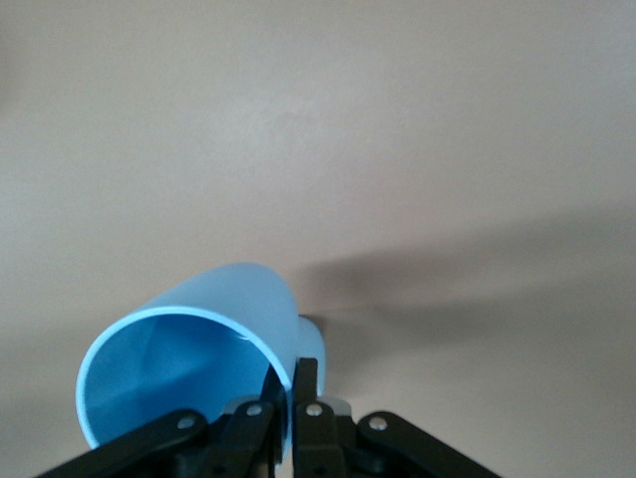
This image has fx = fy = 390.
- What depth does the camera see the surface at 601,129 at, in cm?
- ~32.1cm.
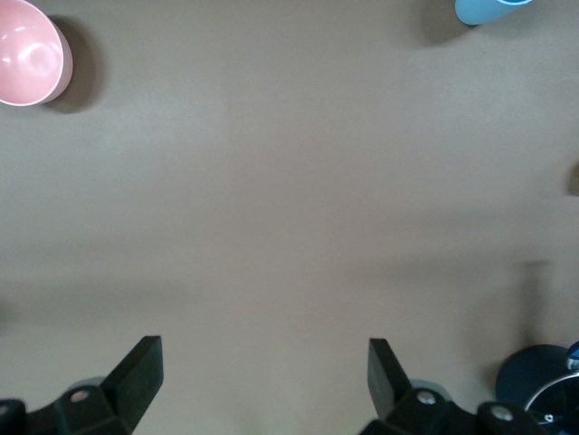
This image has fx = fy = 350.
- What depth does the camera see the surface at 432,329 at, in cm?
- ~57.9cm.
